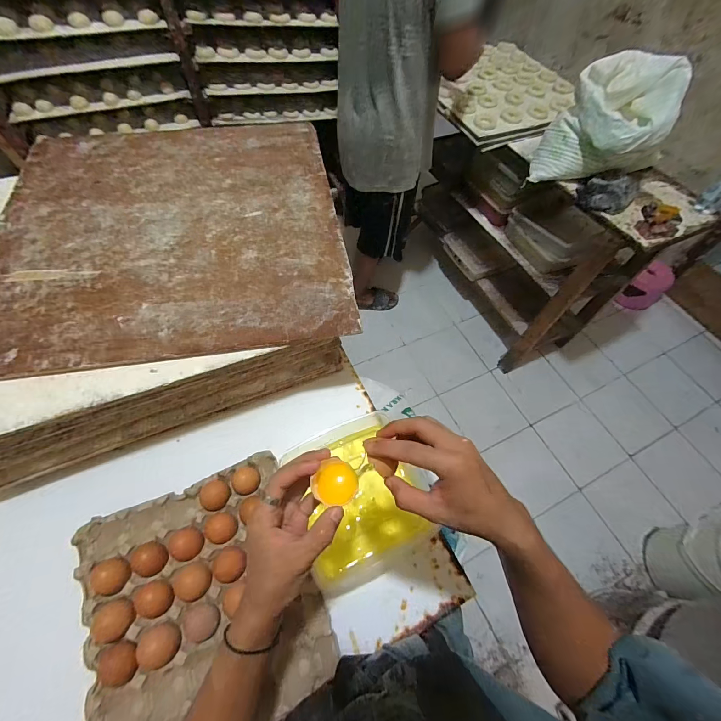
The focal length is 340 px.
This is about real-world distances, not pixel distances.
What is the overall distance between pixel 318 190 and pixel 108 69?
1.126 meters

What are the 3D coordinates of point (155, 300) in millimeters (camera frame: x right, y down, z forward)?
(-327, -97, 538)

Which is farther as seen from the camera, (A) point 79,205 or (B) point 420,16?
(B) point 420,16

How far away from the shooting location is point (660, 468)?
4.807ft

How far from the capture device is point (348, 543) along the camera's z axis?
0.520 metres

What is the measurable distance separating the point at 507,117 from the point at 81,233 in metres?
1.299

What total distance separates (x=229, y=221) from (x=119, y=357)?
317 mm

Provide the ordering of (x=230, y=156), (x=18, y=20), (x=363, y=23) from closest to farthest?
(x=230, y=156), (x=363, y=23), (x=18, y=20)

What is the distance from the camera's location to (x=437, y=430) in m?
0.304

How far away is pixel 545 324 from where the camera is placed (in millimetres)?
1260

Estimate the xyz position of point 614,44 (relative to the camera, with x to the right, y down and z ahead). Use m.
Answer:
(1.261, -1.569, 1.671)

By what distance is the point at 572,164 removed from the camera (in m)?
1.002

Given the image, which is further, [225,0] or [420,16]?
[225,0]

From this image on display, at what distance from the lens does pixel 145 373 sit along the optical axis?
1.569 ft

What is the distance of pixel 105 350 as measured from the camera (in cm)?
48.7

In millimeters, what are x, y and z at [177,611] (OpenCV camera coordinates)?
(-244, 333, 447)

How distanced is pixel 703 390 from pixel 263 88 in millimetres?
2247

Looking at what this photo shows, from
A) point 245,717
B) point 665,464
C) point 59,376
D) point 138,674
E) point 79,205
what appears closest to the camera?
point 245,717

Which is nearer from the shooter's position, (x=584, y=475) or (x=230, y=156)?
(x=230, y=156)

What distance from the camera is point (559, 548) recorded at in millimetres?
1315

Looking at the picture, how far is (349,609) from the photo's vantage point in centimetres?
48.5

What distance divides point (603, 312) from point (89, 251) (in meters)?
1.836

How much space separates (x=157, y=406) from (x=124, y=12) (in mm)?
1361
